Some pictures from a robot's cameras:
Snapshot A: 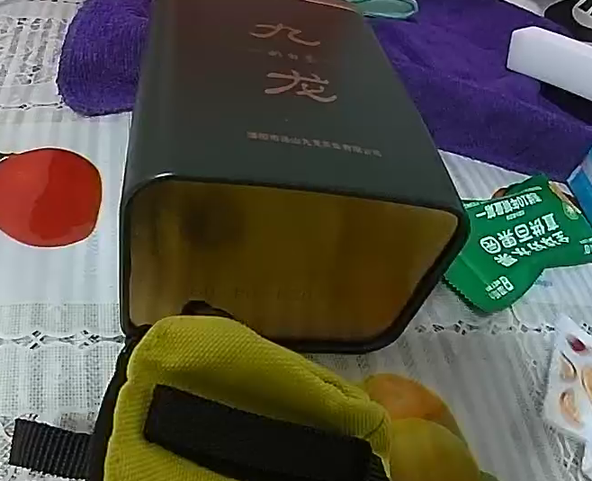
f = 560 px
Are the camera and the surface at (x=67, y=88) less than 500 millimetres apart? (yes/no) yes
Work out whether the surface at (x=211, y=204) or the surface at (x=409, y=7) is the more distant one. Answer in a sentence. The surface at (x=409, y=7) sits farther back.
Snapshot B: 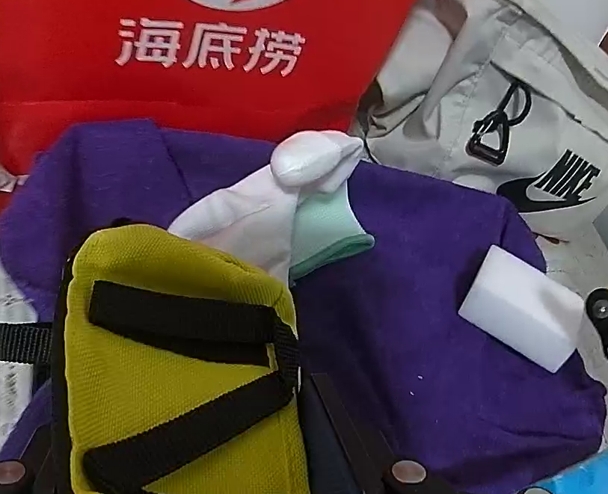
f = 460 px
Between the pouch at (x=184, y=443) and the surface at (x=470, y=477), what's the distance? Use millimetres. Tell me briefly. Somewhere around 189 millimetres.
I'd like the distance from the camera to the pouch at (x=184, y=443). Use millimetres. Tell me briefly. Roughly 86 millimetres from the viewpoint.
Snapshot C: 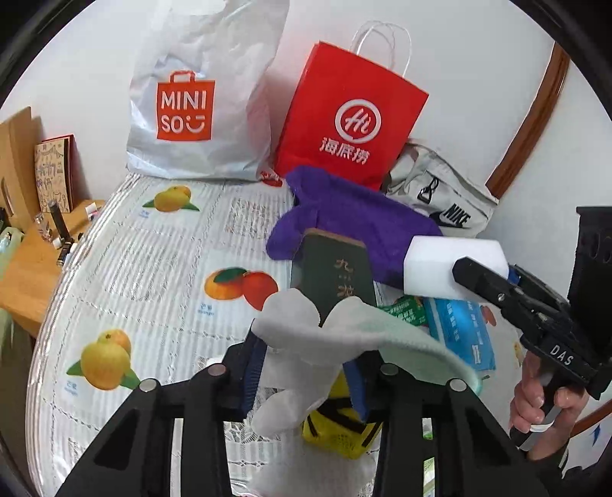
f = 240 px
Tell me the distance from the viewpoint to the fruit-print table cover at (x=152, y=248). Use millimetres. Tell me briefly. Depth: 242 millimetres.
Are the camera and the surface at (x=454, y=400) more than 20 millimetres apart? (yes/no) yes
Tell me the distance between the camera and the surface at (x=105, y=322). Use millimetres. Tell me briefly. About 169 millimetres.
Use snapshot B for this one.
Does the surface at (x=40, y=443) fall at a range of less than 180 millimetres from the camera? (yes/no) yes
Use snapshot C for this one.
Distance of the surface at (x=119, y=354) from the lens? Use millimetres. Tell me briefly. Roughly 158 millimetres from the viewpoint.
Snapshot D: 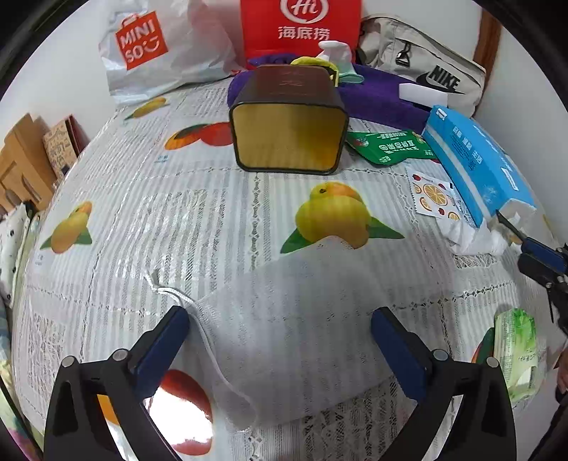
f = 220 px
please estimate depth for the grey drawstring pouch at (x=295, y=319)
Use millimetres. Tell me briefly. Roughly 110 millimetres from the viewpoint.
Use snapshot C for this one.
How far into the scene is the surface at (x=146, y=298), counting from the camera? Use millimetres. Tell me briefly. Estimated at 204 millimetres.
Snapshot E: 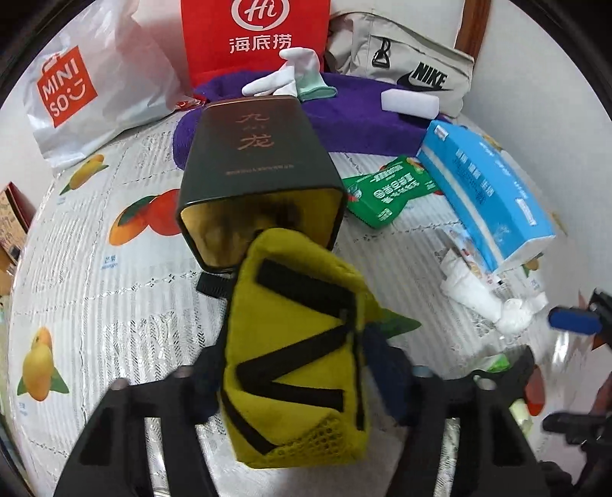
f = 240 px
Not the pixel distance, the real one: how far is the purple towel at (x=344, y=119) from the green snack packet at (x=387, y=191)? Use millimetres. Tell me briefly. Approximately 80 millimetres.
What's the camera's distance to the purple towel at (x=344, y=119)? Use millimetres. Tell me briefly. 186 millimetres or so.
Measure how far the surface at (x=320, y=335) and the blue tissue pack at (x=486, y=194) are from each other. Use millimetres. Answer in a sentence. It's about 175 millimetres.
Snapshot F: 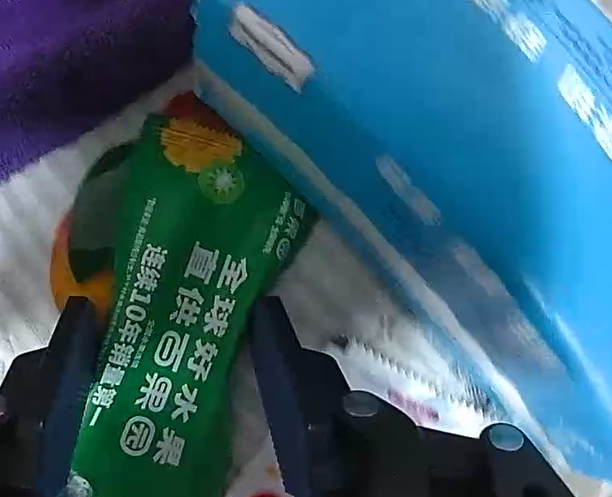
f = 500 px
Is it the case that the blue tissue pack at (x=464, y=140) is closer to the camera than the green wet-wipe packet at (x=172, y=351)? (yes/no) yes
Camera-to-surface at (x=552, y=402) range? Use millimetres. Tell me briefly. Close to 103 millimetres.
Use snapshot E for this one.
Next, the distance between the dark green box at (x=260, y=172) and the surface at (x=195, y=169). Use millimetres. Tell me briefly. Approximately 33 millimetres.
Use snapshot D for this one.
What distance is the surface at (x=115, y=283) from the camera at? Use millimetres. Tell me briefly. Maybe 116 millimetres.
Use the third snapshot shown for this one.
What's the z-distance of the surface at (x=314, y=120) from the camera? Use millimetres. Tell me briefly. Looks like 348 millimetres.
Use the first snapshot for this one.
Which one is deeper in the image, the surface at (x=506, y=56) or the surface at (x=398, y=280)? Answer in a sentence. The farther one is the surface at (x=506, y=56).
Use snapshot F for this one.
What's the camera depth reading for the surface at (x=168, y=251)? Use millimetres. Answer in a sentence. That's 121 millimetres.
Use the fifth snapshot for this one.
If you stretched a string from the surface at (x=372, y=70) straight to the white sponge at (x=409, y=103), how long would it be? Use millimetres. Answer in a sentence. That's roughly 123 millimetres.
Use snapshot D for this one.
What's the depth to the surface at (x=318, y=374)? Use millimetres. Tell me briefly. About 96 millimetres from the camera.
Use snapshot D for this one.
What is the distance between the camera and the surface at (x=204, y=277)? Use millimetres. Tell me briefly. Maybe 122 millimetres.
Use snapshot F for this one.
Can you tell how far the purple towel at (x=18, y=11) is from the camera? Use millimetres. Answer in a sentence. It's roughly 120 millimetres from the lens.
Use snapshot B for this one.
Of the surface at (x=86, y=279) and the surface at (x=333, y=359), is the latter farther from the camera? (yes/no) yes
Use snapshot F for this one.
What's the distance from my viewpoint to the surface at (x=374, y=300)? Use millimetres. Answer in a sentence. The depth is 138 millimetres.
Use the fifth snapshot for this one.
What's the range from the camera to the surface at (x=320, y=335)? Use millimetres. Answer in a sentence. I'd estimate 101 millimetres.
